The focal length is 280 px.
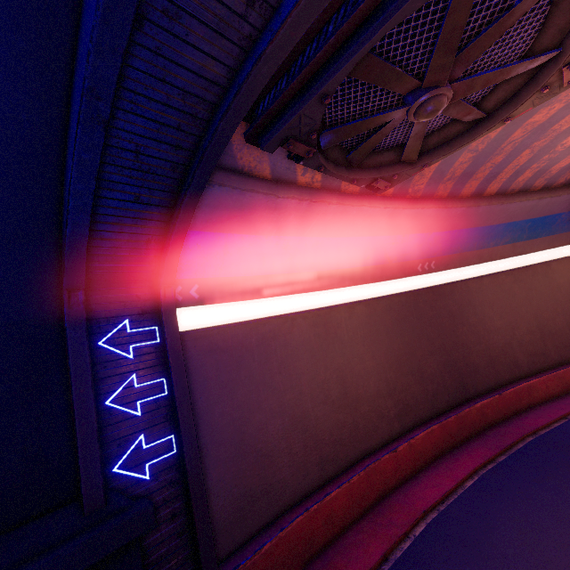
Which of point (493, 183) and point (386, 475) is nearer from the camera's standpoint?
point (386, 475)

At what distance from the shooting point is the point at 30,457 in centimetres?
561

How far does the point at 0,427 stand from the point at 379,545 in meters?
10.4

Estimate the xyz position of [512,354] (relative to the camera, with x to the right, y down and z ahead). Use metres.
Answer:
(13.50, 4.09, 16.91)

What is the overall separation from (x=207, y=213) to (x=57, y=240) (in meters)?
3.43

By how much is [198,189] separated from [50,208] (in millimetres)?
2980

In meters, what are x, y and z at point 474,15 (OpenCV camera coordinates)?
(3.29, -4.68, 4.95)

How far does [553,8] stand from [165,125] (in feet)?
24.4

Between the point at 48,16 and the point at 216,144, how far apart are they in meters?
2.81

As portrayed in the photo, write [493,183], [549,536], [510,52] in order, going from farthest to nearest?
1. [493,183]
2. [549,536]
3. [510,52]

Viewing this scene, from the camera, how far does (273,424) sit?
994 cm

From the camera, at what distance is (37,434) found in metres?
5.77

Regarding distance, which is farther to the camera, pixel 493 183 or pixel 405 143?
pixel 493 183

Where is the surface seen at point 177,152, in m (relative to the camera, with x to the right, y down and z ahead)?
(-2.25, -2.78, 5.98)

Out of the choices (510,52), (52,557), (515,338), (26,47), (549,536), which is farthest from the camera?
(515,338)

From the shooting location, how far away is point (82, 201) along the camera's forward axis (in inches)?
219

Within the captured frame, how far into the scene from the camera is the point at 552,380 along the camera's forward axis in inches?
645

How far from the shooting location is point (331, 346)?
1238 centimetres

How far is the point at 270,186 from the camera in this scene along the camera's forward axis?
853cm

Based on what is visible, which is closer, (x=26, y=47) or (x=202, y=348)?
(x=26, y=47)

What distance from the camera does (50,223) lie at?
602cm

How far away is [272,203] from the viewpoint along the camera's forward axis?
346 inches

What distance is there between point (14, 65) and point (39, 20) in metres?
0.78
